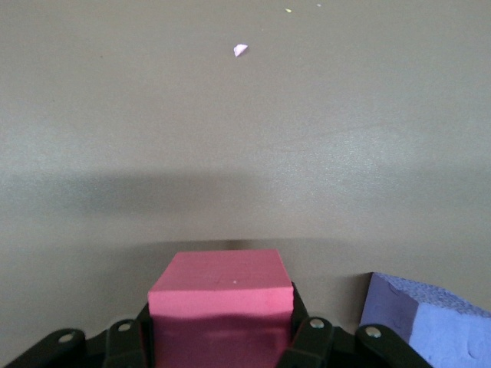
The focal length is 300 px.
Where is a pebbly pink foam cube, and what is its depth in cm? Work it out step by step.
Location: (220, 304)
Edge pixels: (149, 308), (292, 308)
Apparent size = 292 - 149 = 143 px
Physical size ~ 5.9 cm
Distance = focal length * physical size / apparent size = 300 * 5.9 / 143 = 12.4 cm
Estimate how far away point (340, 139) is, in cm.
22.1
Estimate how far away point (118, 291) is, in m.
0.219
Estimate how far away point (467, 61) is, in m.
0.221
